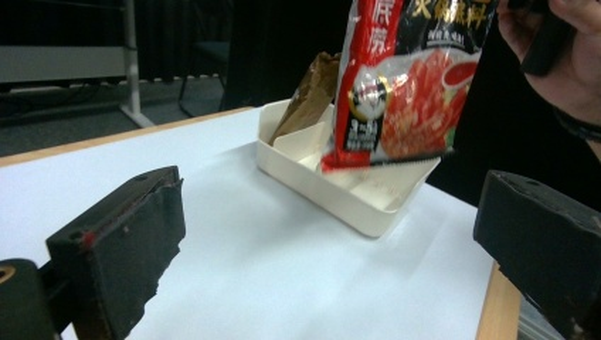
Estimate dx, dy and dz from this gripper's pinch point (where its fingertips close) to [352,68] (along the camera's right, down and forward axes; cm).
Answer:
(2.9, -8.4, 11.7)

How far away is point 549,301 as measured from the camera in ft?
0.226

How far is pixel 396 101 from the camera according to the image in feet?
0.819

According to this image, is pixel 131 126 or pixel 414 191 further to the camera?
pixel 131 126

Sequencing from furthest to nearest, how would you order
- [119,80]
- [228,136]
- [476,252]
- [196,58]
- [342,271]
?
[196,58] > [119,80] > [228,136] > [476,252] > [342,271]

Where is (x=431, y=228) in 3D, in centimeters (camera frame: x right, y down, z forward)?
(18.6, 8.3, 43.5)

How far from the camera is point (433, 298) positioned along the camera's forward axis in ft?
1.082

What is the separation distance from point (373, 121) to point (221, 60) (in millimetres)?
1572

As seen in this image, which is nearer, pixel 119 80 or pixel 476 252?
pixel 476 252

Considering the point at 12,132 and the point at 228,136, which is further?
the point at 12,132

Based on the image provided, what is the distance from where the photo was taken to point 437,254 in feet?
1.291

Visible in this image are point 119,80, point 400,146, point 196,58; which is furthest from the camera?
point 196,58

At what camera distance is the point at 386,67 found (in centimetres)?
23.9

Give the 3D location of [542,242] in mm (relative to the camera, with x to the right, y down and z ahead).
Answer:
(56, 17, 70)

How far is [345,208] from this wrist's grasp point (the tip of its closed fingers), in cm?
28.0

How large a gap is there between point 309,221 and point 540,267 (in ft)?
1.069

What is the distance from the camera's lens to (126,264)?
64 mm

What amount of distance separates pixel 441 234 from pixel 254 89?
1206 mm

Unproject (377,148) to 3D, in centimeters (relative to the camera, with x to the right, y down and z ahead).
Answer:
(6.5, -1.9, 25.9)

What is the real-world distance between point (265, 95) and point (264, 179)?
3.455 feet

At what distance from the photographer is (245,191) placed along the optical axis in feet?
1.359

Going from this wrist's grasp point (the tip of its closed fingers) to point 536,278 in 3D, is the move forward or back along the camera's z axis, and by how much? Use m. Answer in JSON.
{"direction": "back", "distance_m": 0.041}

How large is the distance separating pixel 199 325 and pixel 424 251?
280 mm

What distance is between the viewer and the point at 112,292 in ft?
0.197

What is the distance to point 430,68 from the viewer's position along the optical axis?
25.4 centimetres

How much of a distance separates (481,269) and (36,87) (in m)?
2.333

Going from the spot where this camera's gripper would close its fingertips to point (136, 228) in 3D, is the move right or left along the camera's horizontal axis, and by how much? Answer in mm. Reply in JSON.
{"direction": "left", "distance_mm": 46}
